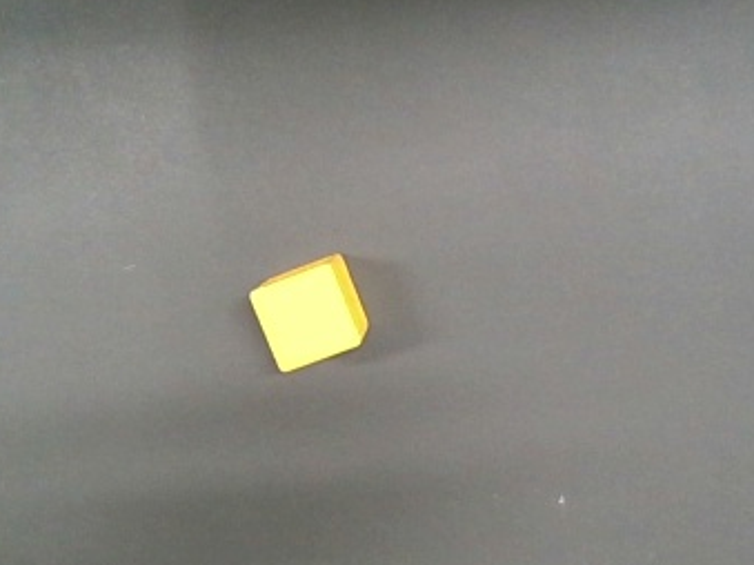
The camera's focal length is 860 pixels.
Could a parallel gripper set to 10 cm close around the yellow block? Answer: Yes
distance camera the yellow block Answer: Somewhere near 48.9 cm.
